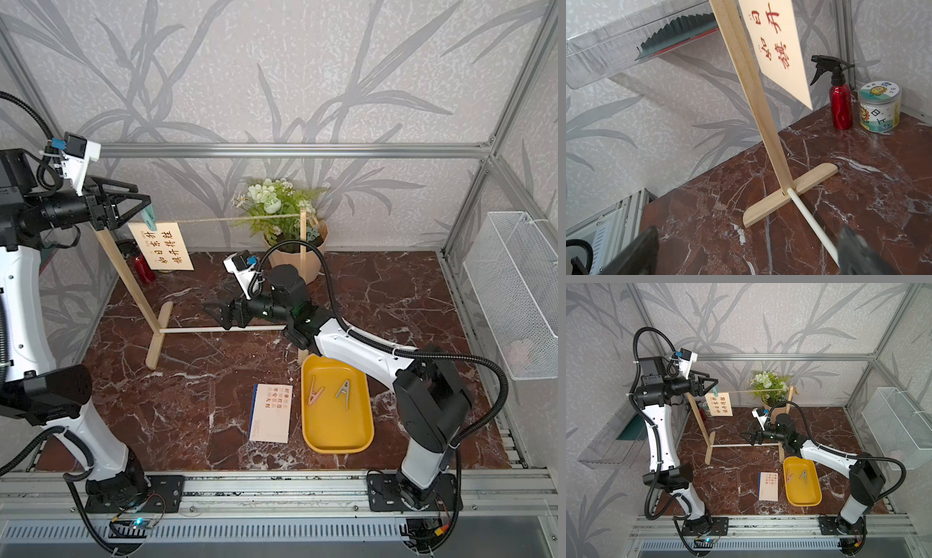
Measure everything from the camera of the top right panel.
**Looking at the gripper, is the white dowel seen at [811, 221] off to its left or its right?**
right

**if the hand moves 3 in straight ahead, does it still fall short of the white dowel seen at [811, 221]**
yes

